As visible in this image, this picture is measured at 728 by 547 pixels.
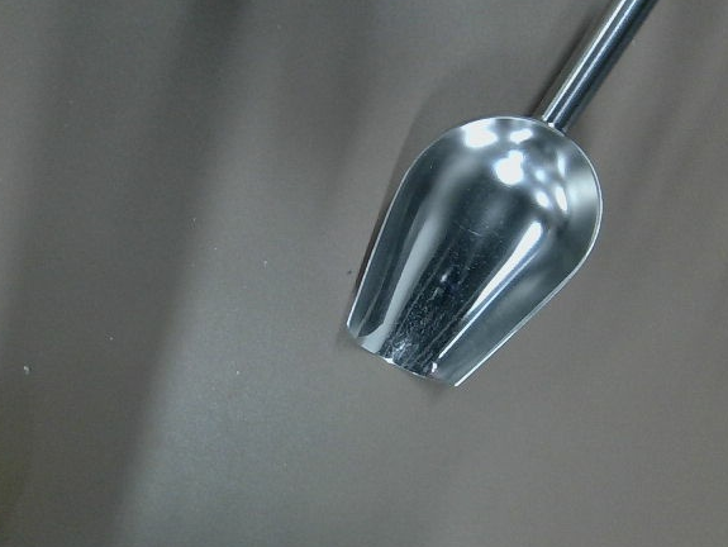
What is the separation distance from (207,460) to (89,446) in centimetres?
6.6

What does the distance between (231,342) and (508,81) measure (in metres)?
0.205

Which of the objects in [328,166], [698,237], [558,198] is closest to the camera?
[558,198]

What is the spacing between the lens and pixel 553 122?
27.0 centimetres

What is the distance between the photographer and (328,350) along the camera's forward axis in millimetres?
328

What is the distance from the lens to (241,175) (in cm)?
30.5

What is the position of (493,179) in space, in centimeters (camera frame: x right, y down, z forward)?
(6.3, -4.6, 28.9)

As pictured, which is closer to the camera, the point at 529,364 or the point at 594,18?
the point at 594,18

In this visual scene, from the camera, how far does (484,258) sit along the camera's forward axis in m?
0.302

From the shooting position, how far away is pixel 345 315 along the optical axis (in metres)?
0.325

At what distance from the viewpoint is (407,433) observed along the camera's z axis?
0.343m

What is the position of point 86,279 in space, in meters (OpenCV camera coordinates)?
(-0.148, 0.003, 0.308)

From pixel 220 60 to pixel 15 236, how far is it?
141 mm

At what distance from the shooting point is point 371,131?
307 millimetres

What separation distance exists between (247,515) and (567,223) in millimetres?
244

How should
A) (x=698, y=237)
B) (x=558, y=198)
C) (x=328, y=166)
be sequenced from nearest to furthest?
1. (x=558, y=198)
2. (x=328, y=166)
3. (x=698, y=237)

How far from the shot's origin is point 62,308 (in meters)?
0.310

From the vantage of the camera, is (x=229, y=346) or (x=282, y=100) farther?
(x=229, y=346)

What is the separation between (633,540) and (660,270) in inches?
6.78

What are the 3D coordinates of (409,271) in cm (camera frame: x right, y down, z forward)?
(2.4, -0.1, 30.4)

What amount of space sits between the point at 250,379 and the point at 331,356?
4.7 centimetres

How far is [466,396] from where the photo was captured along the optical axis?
341 millimetres

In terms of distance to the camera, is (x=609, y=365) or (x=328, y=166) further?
(x=609, y=365)
